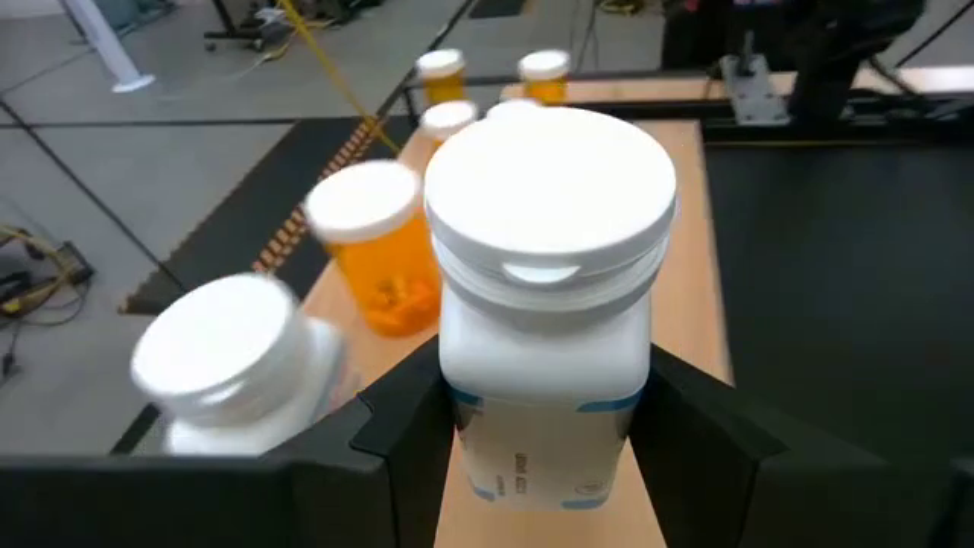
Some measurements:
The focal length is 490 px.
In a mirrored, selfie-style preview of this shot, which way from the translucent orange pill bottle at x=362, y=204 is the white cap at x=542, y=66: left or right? left
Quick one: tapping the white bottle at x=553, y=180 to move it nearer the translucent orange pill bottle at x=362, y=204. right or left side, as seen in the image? right
